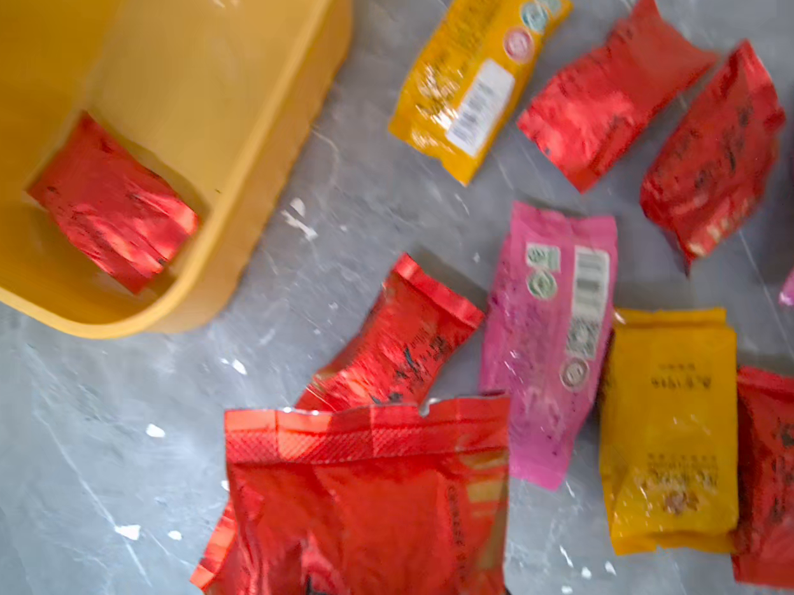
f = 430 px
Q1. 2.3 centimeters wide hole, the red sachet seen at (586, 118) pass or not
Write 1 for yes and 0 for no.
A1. 0

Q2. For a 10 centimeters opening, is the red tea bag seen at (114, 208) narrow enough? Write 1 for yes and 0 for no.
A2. 1

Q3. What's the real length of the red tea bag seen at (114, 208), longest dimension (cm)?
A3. 8.4

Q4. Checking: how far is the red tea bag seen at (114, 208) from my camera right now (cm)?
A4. 23.2

